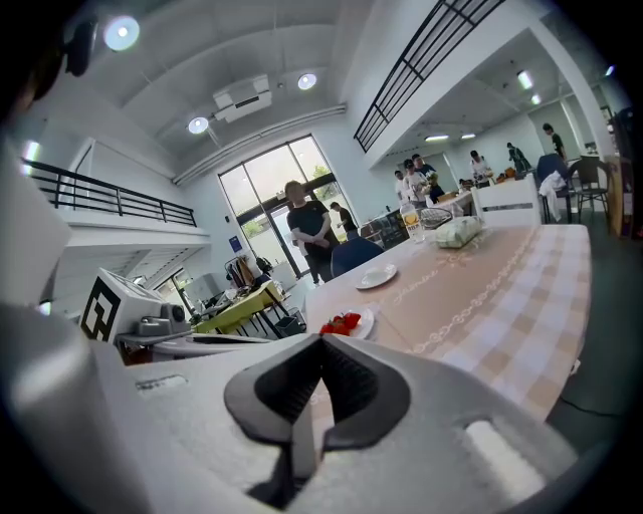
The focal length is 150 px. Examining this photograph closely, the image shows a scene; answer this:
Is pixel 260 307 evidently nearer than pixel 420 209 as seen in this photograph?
Yes

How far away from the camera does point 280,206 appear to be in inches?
172.10

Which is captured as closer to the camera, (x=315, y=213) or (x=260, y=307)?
(x=260, y=307)

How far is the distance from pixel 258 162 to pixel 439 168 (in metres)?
5.832

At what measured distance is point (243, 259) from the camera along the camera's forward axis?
3.922m

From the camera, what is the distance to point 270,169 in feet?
13.773

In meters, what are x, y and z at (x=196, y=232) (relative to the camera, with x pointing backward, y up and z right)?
(-3.484, 0.693, -3.506)

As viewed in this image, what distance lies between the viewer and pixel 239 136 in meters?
3.366

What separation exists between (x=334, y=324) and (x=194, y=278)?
17.584ft

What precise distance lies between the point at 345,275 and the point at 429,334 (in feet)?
1.511

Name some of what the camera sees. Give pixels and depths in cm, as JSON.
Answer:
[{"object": "plate", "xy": [364, 325], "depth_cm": 27.3}]

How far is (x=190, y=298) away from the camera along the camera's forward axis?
3462mm

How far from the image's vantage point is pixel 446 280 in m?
0.279

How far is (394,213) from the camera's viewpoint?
11.541ft

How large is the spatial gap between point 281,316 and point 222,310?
0.863 m

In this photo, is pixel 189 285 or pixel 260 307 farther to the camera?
pixel 189 285

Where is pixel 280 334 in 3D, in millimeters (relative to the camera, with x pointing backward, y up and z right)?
(-1450, -806, -435)

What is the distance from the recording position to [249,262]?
3.978 meters
